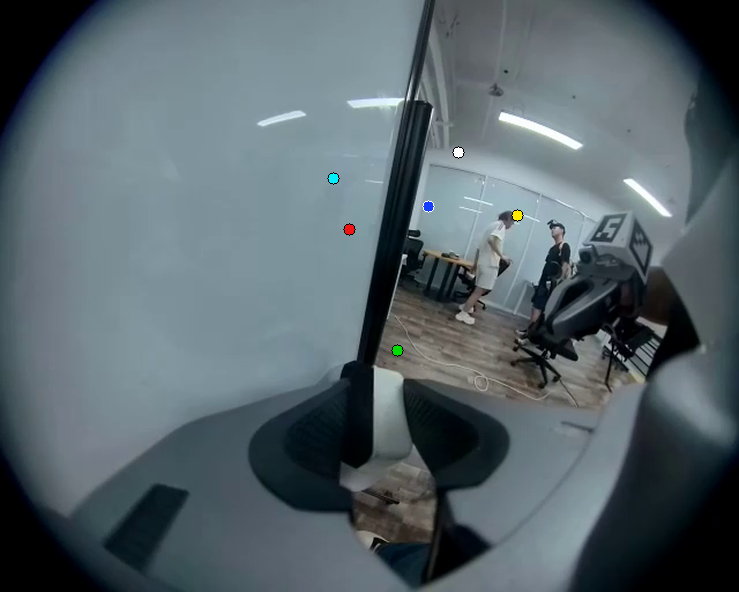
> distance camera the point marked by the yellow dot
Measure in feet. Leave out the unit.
8.5
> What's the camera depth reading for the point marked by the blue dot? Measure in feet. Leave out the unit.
10.6
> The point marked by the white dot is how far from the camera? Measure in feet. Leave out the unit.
8.7
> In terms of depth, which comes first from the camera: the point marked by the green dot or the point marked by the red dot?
point marked by the red dot
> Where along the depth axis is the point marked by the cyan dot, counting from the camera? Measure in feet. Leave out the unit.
0.2
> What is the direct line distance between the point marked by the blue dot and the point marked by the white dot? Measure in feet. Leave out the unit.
4.2
